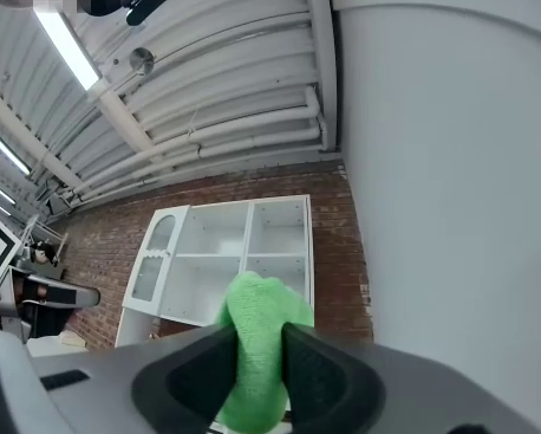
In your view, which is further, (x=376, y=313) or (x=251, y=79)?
(x=251, y=79)

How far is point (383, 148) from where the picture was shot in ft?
2.320

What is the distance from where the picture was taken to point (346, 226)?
109.6 centimetres

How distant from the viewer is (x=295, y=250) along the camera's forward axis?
1013 mm

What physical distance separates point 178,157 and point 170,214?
723 millimetres

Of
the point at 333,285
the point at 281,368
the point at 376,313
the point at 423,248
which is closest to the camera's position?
the point at 281,368

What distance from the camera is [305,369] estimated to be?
0.230 feet

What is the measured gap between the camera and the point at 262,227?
3.517ft

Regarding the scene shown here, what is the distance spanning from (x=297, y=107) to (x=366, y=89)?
0.797m

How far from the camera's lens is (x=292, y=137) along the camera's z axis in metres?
1.276

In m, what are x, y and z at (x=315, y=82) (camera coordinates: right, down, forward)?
(0.375, -1.099, 1.279)

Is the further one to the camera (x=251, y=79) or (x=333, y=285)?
(x=251, y=79)

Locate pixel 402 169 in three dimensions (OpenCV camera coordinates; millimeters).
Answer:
(477, -180, 571)

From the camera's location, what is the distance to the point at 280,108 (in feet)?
4.779

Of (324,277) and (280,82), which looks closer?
(324,277)

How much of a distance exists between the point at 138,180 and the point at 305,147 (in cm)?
182.1

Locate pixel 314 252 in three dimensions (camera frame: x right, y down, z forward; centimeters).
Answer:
(26.8, 21.0, 104.6)

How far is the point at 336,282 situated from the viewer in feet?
3.009

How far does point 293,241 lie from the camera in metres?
1.045

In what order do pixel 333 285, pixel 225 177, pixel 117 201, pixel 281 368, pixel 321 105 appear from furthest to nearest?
pixel 117 201 → pixel 225 177 → pixel 321 105 → pixel 333 285 → pixel 281 368

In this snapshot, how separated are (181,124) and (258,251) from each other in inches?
61.40

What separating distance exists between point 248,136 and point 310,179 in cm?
59.2

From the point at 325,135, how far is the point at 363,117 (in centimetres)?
38.0
